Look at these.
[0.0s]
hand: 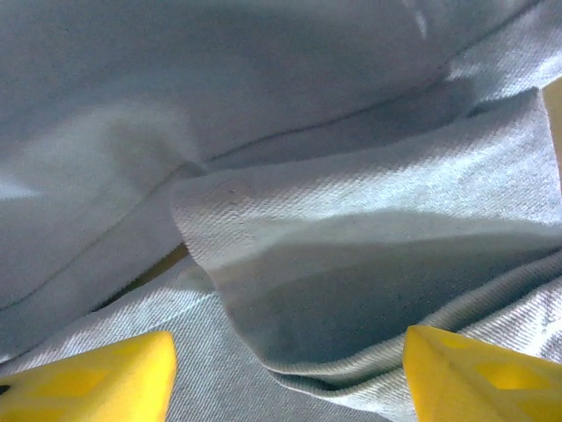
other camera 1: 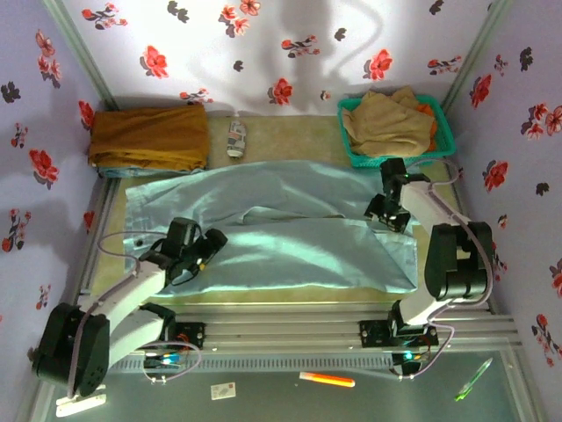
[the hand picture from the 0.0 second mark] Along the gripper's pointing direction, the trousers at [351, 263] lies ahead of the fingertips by 4.3cm.
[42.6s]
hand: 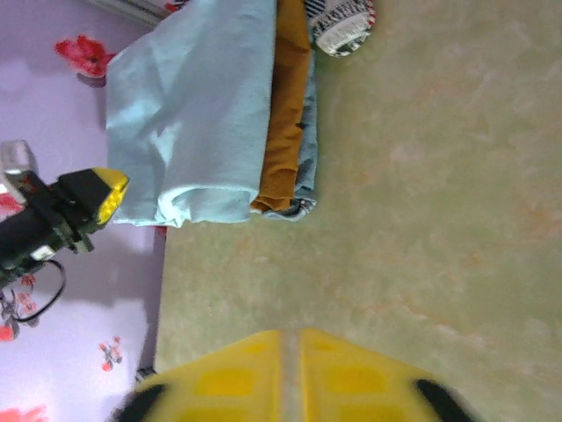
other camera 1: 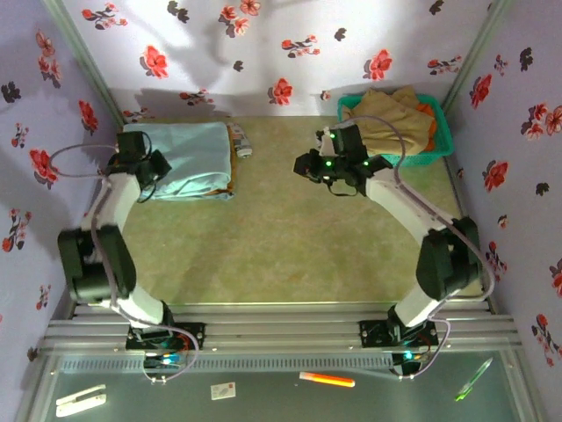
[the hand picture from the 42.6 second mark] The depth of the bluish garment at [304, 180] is 35.1cm.
